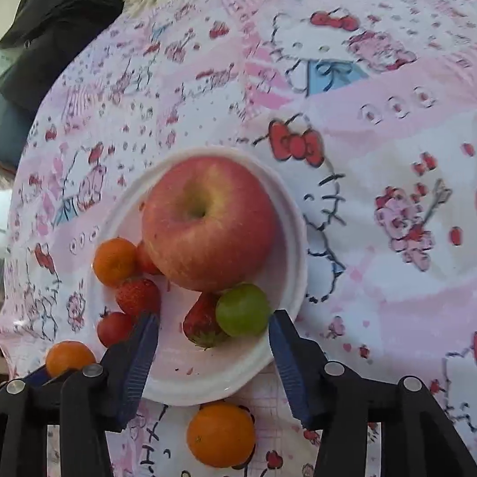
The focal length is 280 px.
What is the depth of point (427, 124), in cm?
12.0
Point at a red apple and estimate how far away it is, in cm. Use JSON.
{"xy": [210, 226], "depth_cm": 14.0}
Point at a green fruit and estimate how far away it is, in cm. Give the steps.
Position in the image: (242, 308)
Endpoints: (215, 312), (269, 307)
Size in the image = √((269 − 215)² + (312 − 307)²) = 54 px
Actual size ≈ 3.2 cm
Depth = focal length × actual size / size in the image = 280 × 3.2 / 54 = 16.6 cm
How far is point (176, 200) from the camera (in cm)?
15.2
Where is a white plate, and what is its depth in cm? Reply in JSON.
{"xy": [188, 375], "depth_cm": 18.1}
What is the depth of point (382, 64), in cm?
14.2
